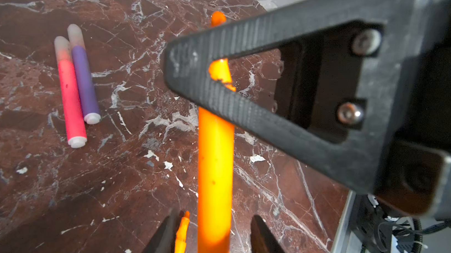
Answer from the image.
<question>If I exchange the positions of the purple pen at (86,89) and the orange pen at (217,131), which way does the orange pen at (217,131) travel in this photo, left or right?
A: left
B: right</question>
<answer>A</answer>
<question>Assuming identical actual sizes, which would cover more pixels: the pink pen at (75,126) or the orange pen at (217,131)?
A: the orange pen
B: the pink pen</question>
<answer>A</answer>
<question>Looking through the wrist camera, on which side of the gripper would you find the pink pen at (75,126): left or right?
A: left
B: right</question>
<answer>A</answer>
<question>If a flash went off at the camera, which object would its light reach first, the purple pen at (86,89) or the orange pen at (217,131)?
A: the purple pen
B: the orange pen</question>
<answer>B</answer>
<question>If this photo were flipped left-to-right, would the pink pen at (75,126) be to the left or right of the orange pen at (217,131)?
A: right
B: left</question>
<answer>A</answer>
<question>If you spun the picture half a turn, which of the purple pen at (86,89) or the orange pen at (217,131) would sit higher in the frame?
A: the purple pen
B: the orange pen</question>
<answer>B</answer>
